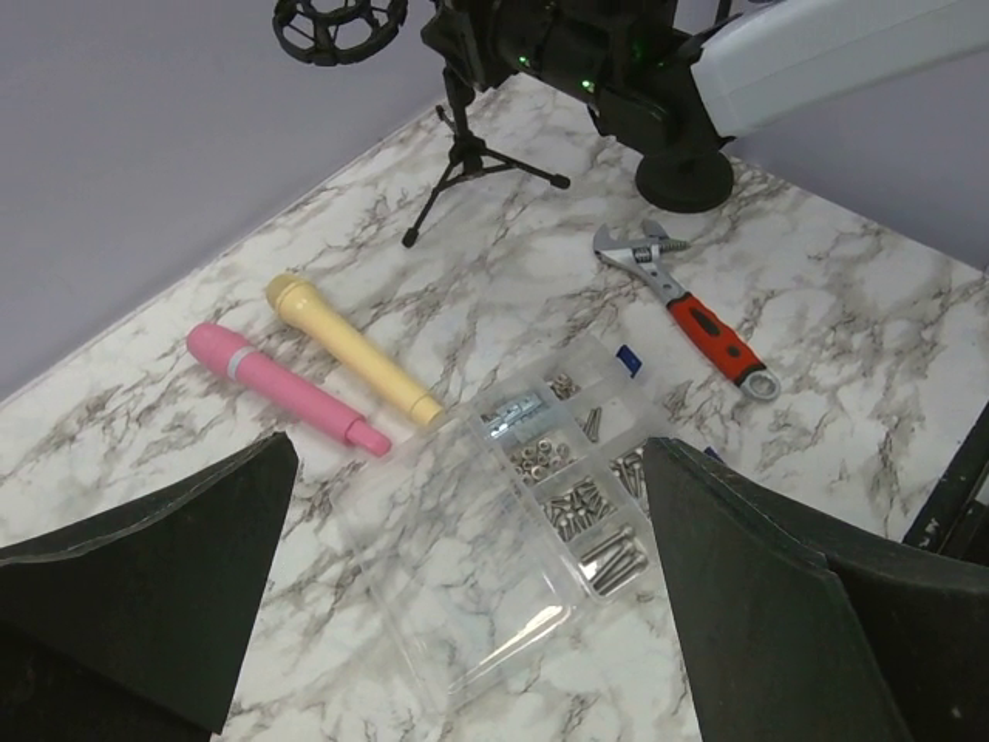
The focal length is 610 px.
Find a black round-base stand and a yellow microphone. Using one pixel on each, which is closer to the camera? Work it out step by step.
Black round-base stand: at (688, 186), depth ~ 67.6 cm
Yellow microphone: at (297, 302), depth ~ 59.3 cm
Comparison: 59.3 < 67.6
Closer to the camera: yellow microphone
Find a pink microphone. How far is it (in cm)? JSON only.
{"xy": [224, 351], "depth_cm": 57.0}
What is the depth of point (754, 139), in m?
0.73
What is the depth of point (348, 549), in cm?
50.0
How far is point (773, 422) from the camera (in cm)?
53.3
